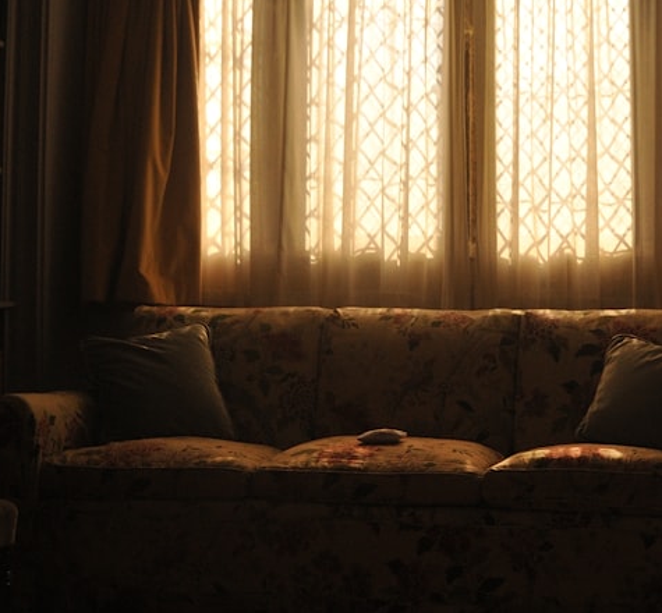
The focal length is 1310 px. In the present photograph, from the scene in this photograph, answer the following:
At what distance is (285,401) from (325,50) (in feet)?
4.22

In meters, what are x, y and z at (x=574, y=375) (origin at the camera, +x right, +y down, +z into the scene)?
(0.75, 0.21, 4.06)

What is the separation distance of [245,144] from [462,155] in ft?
2.54

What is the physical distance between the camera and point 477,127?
14.9 ft

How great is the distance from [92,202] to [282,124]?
73 centimetres

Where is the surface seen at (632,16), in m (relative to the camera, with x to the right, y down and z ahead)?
(1.03, -0.99, 4.45)

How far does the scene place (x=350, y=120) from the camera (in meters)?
4.57

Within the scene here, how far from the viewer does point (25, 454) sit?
11.9ft

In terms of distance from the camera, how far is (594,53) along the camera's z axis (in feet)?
14.6

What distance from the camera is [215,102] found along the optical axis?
4698mm

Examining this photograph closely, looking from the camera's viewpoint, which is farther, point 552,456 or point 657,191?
point 657,191

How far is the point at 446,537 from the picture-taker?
3.47 m

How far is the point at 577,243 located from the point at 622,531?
53.2 inches

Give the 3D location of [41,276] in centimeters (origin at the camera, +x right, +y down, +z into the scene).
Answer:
(-99, -10, 450)

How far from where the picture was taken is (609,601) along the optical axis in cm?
341

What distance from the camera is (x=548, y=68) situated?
4473mm

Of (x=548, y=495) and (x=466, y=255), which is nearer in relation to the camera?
(x=548, y=495)

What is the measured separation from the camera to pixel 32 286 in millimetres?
4491

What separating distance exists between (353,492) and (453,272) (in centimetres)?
124

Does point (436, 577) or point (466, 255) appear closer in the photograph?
point (436, 577)

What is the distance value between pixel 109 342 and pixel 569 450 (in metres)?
1.47
